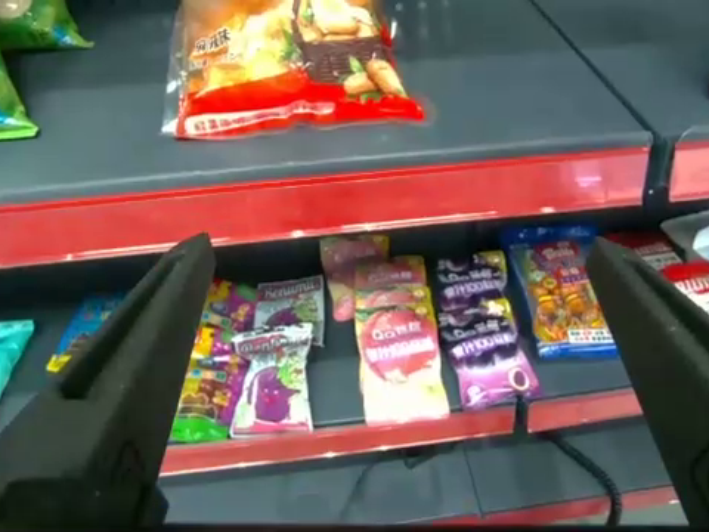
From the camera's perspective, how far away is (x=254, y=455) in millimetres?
635

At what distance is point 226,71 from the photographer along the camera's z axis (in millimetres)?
331

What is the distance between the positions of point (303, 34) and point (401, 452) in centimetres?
84.3

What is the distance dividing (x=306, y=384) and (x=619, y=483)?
2.312ft

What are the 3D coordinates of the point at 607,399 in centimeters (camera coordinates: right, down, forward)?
(34.4, 18.2, 64.0)

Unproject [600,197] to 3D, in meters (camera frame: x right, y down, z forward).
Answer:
(0.172, -0.048, 0.331)

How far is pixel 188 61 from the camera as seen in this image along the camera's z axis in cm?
34.3

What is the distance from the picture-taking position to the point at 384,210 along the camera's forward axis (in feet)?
1.042

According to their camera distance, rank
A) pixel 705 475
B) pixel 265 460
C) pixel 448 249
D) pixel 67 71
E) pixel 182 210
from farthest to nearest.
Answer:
1. pixel 448 249
2. pixel 265 460
3. pixel 67 71
4. pixel 182 210
5. pixel 705 475

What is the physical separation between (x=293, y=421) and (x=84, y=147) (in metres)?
0.412

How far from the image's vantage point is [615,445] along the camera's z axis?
0.971 meters

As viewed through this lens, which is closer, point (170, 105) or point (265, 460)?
point (170, 105)

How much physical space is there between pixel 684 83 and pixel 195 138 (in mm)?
379

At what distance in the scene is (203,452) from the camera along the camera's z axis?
626 millimetres

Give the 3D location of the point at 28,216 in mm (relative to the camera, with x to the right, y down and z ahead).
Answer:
(-207, -31, 311)

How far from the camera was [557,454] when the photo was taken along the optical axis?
964 millimetres

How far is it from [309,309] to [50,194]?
0.448m

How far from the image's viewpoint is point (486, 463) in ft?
3.143

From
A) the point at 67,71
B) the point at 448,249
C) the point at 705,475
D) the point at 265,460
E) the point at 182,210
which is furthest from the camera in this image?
the point at 448,249

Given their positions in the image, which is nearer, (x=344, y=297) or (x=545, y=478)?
(x=344, y=297)

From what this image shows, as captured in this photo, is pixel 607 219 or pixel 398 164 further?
pixel 607 219

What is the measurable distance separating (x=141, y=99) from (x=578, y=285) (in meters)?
0.621

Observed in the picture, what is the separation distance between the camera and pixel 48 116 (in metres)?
0.376
